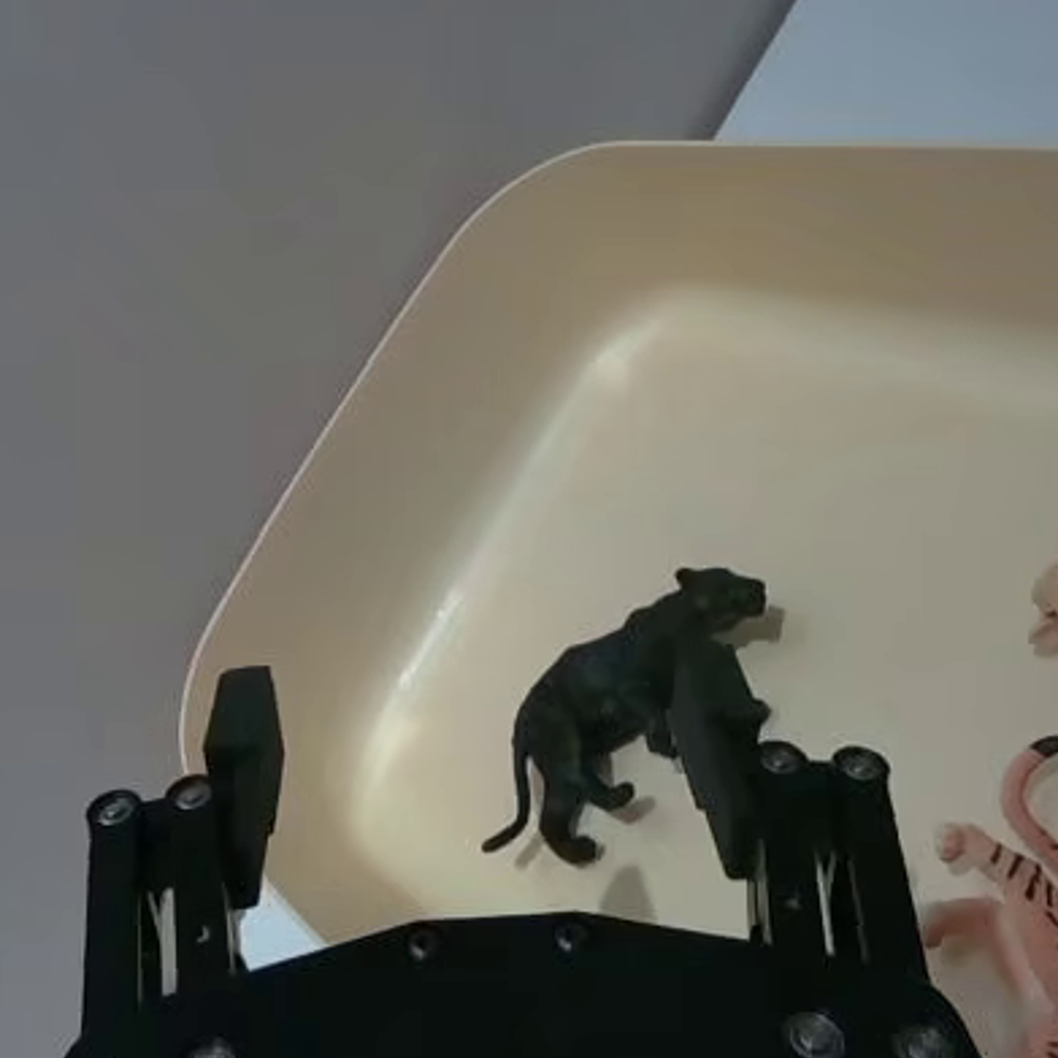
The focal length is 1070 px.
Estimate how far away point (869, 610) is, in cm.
30.1
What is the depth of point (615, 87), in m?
0.400
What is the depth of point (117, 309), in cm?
29.4
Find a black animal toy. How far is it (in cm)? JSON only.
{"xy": [599, 696], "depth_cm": 31.1}
